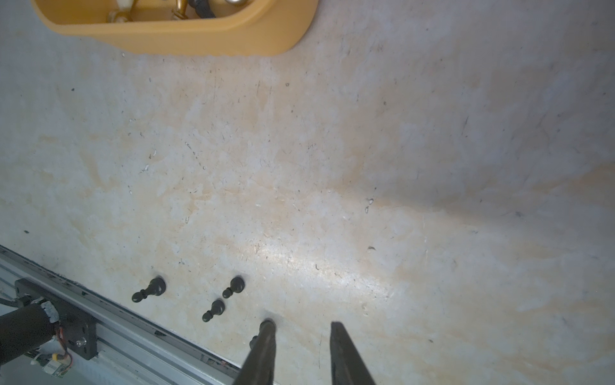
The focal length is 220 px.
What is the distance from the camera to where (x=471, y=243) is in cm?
15.6

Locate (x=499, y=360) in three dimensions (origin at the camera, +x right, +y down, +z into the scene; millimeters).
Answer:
(147, 111, 161)

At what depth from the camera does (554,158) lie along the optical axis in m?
0.134

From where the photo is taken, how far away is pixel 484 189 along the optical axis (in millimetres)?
148

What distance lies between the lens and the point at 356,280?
0.188 meters

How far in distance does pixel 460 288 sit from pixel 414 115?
125 mm

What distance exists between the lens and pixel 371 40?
0.515 feet

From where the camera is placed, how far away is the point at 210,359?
26.8 cm

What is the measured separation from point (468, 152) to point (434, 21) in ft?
0.277

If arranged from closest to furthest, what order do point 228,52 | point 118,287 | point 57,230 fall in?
1. point 228,52
2. point 118,287
3. point 57,230

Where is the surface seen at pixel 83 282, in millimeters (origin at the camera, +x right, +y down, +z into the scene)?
(-338, 116, 330)

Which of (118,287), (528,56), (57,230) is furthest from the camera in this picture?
(57,230)

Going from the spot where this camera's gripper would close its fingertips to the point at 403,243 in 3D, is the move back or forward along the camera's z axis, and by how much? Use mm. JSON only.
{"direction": "forward", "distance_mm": 76}

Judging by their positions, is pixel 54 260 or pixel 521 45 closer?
pixel 521 45

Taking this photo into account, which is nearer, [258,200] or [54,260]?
[258,200]

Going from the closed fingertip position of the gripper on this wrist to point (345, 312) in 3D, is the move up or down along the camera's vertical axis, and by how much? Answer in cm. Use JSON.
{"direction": "down", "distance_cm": 4.3}

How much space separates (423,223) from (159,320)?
0.332m

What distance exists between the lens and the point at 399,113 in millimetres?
158

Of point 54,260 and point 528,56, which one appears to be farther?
point 54,260

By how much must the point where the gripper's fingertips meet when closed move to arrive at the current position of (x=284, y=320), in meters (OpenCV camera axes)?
(-0.020, 0.062, 0.124)

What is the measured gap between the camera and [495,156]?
14.4 cm

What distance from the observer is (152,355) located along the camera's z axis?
0.975ft

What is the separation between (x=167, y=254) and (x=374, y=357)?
0.248 m

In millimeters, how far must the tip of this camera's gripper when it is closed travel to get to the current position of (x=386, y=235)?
106

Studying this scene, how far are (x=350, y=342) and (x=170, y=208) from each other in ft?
0.796

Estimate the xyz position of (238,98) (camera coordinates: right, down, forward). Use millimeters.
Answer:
(-60, -88, 199)

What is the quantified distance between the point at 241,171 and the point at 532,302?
245 millimetres
